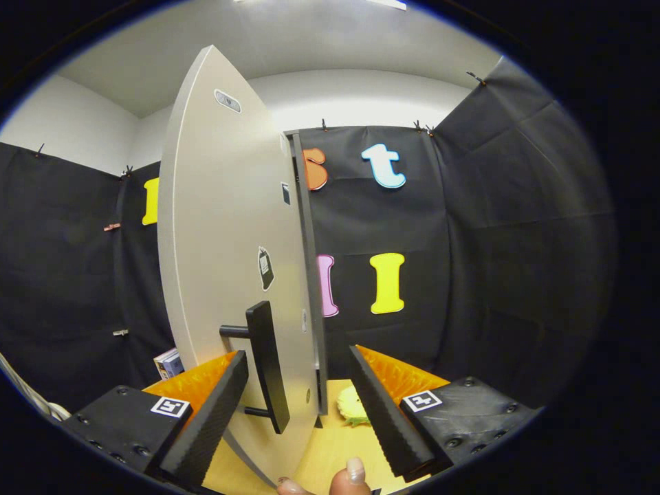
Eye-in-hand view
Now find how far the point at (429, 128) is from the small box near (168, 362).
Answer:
I get 159.2 cm.
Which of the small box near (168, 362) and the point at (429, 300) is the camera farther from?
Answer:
The more distant is the point at (429, 300).
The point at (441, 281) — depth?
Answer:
It's roughly 89.2 cm from the lens.
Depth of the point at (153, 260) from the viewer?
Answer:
Close to 83.3 cm.
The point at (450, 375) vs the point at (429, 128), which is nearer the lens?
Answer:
The point at (450, 375) is closer.
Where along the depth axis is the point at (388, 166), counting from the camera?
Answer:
That's 91.1 cm.
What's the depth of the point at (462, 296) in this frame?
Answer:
The camera is 81.1 cm from the point at (462, 296).
